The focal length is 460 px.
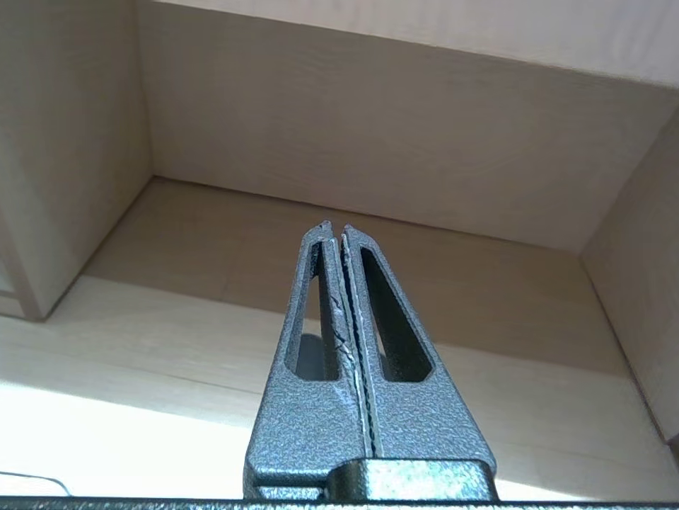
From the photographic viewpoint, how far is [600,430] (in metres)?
0.856

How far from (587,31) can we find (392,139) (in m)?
0.659

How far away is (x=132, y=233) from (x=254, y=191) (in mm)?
333

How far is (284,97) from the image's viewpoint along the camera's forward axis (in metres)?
1.038

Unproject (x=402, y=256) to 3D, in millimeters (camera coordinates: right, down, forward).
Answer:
(150, 3, 1117)

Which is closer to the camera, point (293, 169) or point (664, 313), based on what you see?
point (664, 313)

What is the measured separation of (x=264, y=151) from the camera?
1.131m

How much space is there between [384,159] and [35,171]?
0.734m

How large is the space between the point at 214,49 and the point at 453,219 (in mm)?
705

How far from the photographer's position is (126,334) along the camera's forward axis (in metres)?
0.840

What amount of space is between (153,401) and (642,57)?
800 millimetres

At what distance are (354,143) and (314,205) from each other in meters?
0.208

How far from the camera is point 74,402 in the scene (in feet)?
2.390

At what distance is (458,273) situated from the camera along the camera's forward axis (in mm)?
1106

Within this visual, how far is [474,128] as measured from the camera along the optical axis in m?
1.044

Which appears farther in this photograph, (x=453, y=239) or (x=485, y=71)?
(x=453, y=239)

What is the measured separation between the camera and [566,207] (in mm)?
1146

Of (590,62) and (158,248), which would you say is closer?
(590,62)

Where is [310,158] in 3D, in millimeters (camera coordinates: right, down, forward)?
(-73, -240, 1130)

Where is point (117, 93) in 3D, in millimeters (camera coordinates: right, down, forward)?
(-473, -343, 933)

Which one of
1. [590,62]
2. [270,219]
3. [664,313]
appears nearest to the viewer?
[590,62]

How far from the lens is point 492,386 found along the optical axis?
890 mm

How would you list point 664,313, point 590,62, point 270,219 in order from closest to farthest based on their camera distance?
point 590,62 → point 664,313 → point 270,219
